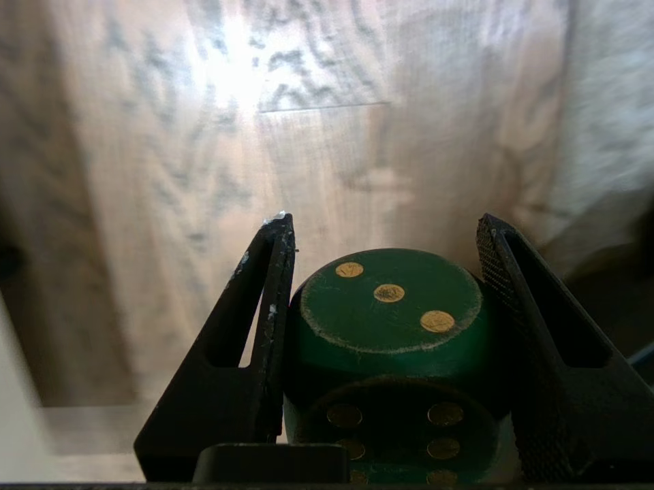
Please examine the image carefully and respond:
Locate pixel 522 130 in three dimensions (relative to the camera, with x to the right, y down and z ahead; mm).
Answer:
(196, -115, 436)

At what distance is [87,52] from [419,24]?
0.30 meters

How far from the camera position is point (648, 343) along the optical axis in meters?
0.28

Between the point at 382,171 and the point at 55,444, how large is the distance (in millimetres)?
567

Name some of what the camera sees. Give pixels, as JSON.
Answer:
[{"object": "single die", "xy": [390, 341]}]

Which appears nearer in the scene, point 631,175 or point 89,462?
point 631,175

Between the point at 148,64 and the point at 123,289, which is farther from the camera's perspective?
the point at 123,289

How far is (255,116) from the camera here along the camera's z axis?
17.16 inches

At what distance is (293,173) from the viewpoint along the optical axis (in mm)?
459

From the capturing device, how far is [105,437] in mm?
608

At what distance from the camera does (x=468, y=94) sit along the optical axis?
425 millimetres

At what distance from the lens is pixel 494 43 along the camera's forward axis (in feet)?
1.33

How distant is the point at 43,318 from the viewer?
54.0cm

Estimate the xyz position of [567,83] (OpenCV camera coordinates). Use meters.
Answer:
(0.230, -0.155, 0.415)

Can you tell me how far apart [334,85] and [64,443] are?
0.58 meters

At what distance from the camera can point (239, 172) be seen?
0.46 metres

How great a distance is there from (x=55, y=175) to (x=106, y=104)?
0.316ft
